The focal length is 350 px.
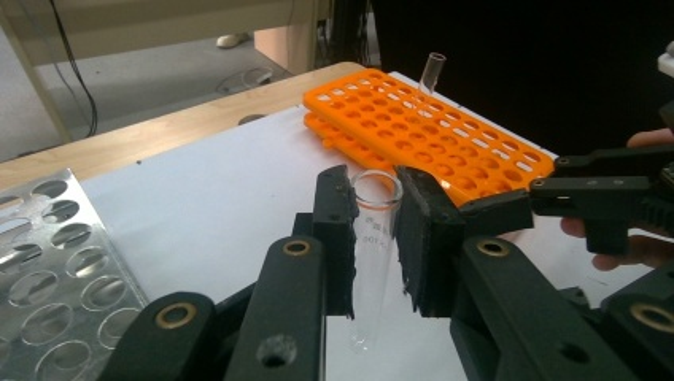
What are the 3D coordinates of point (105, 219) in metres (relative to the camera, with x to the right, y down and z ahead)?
(-0.195, 0.025, 0.290)

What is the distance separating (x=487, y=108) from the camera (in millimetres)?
1108

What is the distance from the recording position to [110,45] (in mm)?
1241

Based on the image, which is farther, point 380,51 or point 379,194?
point 380,51

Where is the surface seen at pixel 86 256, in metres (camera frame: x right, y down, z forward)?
(-0.133, 0.035, 0.182)

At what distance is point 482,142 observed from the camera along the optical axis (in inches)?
13.53

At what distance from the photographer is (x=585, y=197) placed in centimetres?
17.2

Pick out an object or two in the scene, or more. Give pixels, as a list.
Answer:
- clear glass tube [374,245]

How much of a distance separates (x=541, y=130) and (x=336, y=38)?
88.5 cm

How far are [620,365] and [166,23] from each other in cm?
159.5

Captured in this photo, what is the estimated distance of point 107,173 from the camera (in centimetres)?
32.9

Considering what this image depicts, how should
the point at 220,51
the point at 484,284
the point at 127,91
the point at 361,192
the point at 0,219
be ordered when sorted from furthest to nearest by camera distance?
the point at 220,51, the point at 127,91, the point at 0,219, the point at 361,192, the point at 484,284

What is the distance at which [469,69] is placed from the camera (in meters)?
1.110

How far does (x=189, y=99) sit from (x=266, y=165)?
160.6 cm

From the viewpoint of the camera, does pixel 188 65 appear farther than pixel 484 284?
Yes

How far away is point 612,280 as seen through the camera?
29.2cm

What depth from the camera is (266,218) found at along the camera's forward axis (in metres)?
0.309

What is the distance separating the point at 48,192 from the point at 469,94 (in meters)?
1.165
